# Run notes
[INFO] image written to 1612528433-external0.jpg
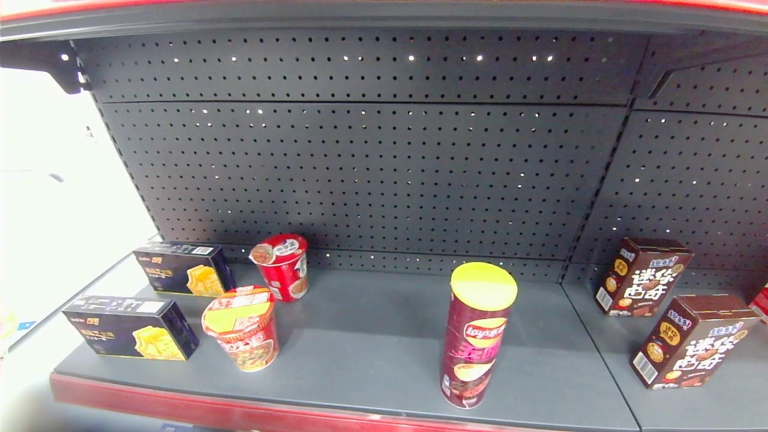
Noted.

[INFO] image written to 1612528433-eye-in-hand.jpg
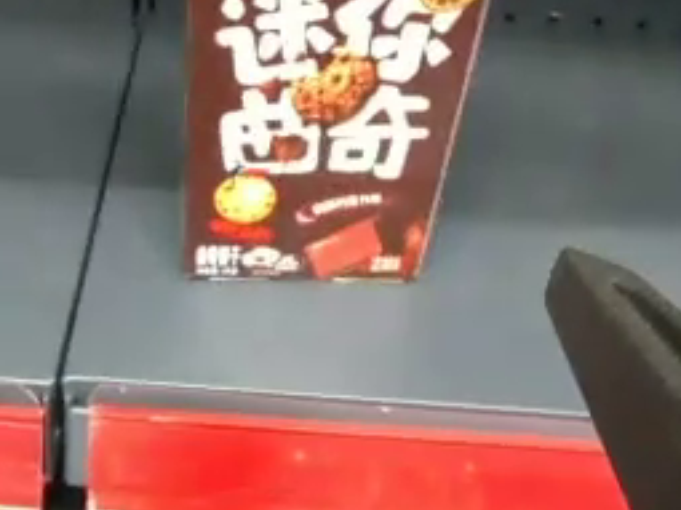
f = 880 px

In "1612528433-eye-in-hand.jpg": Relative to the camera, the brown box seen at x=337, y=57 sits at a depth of 0.273 m.
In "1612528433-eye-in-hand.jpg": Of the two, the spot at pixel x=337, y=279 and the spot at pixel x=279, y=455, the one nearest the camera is the spot at pixel x=279, y=455.
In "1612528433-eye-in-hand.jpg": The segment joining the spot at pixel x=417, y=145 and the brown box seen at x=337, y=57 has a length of 0.043 m.
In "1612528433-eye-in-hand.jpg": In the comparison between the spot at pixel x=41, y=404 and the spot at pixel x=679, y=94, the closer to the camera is the spot at pixel x=41, y=404.
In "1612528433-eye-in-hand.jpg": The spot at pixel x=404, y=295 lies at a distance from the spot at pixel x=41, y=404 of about 0.138 m.
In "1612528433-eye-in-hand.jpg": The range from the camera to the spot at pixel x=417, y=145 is 0.298 m.
